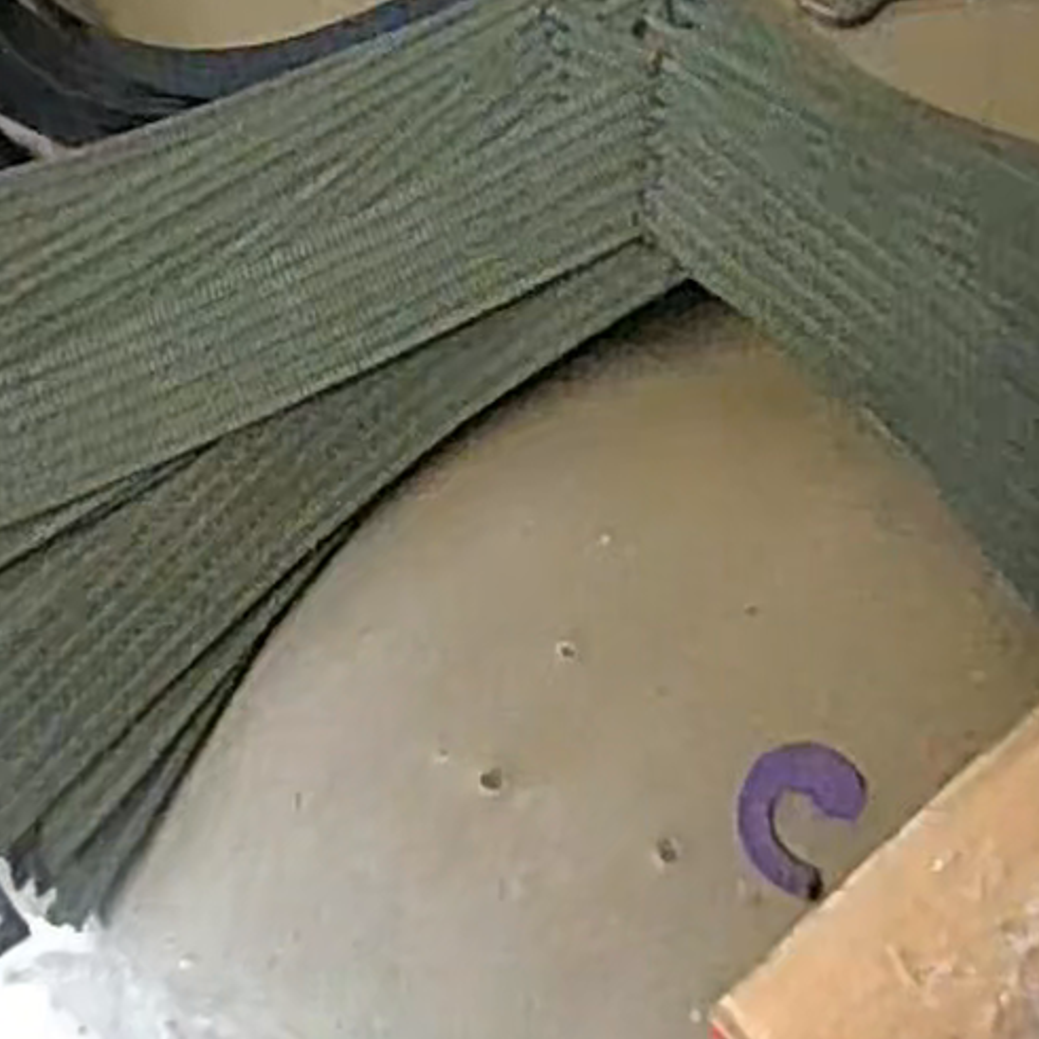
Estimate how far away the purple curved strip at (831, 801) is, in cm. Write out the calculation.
Edge pixels: (837, 749), (769, 886)
Actual span ~ 3.3 cm
Apparent span = sqrt((837 - 769)**2 + (886 - 749)**2) = 153 px
Focal length ~ 1550 px
Depth = focal length * actual span / apparent span = 1550 * 3.3 / 153 = 33.4 cm
